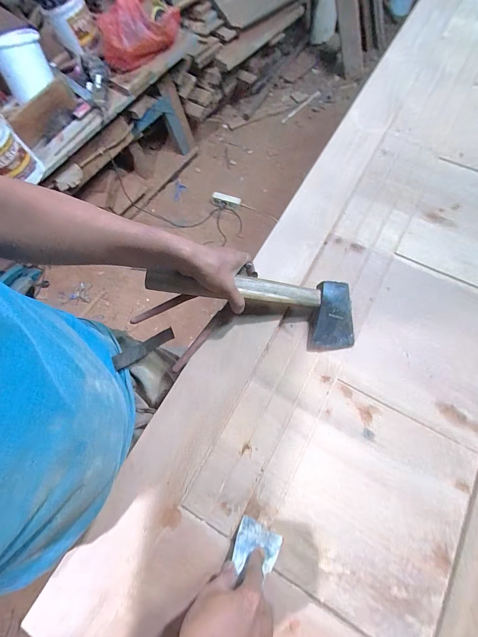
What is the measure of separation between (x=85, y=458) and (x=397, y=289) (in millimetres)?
549

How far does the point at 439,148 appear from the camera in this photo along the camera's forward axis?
27.76 inches

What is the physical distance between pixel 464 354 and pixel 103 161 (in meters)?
1.519

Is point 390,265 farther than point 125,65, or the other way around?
point 125,65

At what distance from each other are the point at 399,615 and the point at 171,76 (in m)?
1.910

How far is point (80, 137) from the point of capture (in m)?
1.270

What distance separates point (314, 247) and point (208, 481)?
1.487ft

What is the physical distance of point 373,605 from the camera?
397 mm

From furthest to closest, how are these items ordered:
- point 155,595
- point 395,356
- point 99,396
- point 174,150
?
1. point 174,150
2. point 395,356
3. point 155,595
4. point 99,396

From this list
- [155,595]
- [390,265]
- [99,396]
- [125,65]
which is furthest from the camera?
[125,65]

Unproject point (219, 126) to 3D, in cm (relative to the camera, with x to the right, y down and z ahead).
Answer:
(-11.7, -117.3, 187.5)

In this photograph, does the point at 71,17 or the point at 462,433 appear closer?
the point at 462,433

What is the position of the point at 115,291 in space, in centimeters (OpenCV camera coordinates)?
(-63.5, -14.1, 157.5)

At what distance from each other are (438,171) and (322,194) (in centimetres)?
27.1

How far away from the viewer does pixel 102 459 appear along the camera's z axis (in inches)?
13.10

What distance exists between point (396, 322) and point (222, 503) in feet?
1.348

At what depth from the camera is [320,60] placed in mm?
2220

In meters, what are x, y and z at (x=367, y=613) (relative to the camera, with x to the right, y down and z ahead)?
(0.166, 0.379, 0.394)

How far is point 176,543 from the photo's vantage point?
1.386 ft

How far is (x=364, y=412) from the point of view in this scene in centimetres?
48.6

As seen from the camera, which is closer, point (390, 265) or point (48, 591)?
point (48, 591)

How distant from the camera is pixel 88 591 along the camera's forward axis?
40.5 centimetres

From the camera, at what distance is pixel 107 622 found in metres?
0.392
